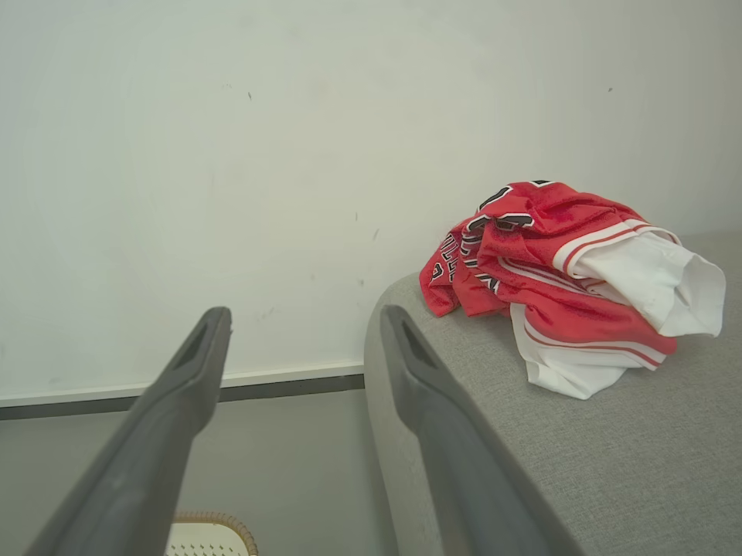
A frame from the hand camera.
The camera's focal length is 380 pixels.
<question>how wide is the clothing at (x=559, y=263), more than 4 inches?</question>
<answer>Yep</answer>
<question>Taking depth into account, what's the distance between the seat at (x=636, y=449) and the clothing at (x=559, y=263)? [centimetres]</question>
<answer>~14.7 centimetres</answer>
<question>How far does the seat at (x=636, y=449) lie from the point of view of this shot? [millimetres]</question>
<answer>Its depth is about 245 millimetres.</answer>
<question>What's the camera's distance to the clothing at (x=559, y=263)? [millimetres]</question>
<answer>About 308 millimetres.</answer>
